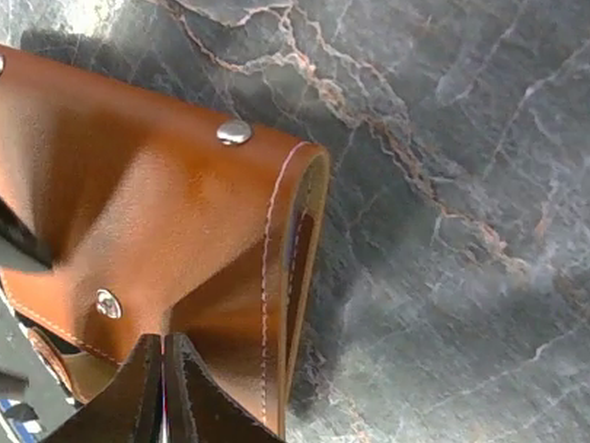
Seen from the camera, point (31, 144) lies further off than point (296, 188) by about 36 mm.
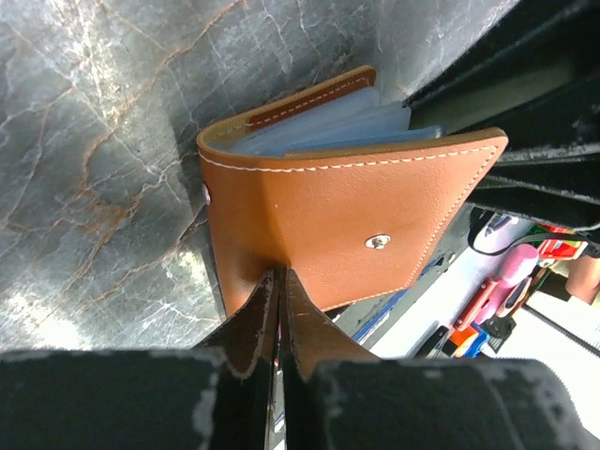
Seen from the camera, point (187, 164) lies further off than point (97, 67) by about 30 mm.
